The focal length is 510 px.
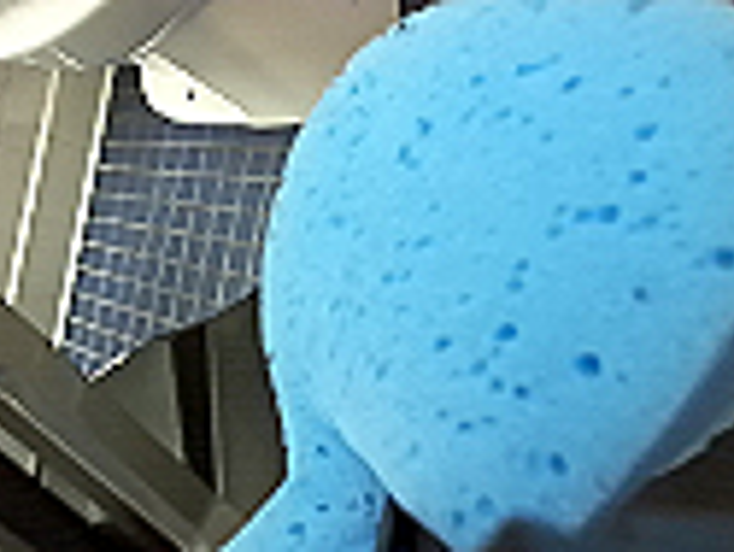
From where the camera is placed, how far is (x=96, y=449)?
229 mm

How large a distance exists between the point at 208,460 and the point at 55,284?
26.01 inches

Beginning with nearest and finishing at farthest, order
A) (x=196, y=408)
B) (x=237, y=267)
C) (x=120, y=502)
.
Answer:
(x=120, y=502), (x=196, y=408), (x=237, y=267)

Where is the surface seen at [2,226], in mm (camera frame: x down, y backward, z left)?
(-86, -867, 629)

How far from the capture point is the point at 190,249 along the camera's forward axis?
841 millimetres

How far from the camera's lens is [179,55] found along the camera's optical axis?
0.596 metres

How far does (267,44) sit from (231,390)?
0.392m

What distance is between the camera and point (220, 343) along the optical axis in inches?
20.73

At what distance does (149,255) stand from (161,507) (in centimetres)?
71.7

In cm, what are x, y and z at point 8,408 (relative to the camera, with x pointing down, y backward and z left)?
(5.5, -20.8, 14.9)

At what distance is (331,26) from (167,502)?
1.769 feet

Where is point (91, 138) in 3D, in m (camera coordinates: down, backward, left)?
(-0.268, -0.983, 0.536)

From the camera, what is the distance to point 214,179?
834mm

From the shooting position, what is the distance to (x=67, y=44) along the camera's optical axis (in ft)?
1.472

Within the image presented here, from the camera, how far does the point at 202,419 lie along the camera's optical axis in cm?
49.3

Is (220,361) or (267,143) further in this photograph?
(267,143)

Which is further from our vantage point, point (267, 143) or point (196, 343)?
point (267, 143)

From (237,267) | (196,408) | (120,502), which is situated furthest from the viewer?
(237,267)

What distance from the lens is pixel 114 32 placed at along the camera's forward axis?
46.1cm

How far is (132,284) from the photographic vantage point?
89.9 centimetres

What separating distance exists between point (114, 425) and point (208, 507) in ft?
0.214

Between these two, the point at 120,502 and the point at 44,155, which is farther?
the point at 44,155

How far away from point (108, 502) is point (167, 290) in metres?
0.663
